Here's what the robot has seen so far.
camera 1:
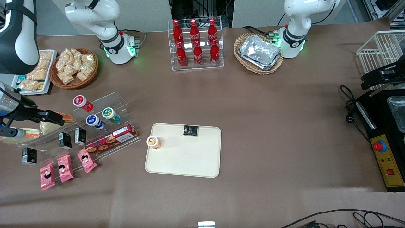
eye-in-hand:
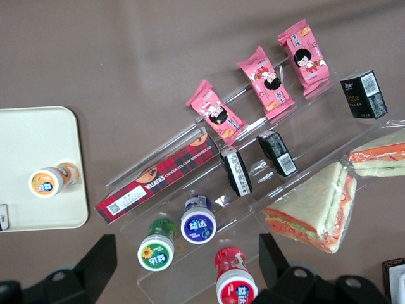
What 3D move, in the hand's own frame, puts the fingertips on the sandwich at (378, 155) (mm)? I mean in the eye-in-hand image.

261 millimetres right, then 22 millimetres up, then 202 millimetres forward

